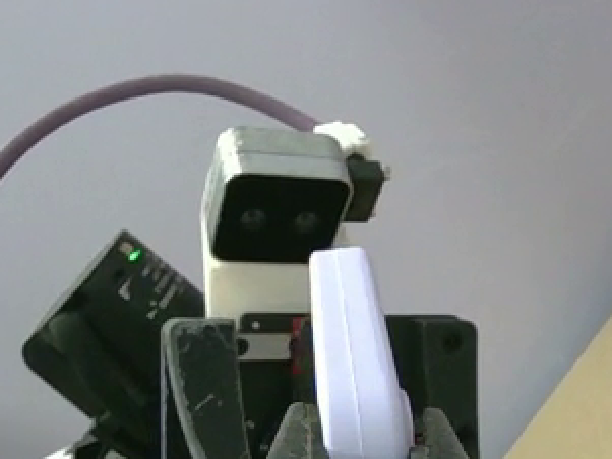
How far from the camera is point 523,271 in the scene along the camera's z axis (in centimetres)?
76.6

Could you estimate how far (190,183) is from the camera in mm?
732

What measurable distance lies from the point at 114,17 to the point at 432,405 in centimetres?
52.5

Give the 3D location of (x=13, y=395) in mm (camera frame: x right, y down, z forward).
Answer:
(-239, 137, 735)

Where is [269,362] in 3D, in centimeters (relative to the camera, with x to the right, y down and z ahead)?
(-1.2, 4.5, 29.9)

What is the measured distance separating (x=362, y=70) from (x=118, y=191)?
0.723 ft

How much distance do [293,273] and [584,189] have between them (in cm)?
51.5

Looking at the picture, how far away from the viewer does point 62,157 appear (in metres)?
0.724

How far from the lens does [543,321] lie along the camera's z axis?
0.772m

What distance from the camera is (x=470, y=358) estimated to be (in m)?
0.296

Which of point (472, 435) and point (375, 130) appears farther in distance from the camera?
point (375, 130)

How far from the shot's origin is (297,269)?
313 millimetres

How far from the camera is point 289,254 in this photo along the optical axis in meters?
0.310

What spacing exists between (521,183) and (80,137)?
365 millimetres

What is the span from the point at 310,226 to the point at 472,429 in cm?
8.8

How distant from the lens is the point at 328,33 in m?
0.736

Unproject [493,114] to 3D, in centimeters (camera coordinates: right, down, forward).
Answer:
(15.9, -9.6, 75.1)

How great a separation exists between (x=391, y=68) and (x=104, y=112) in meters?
0.232

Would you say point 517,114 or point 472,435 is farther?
point 517,114

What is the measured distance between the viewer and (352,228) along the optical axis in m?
0.753
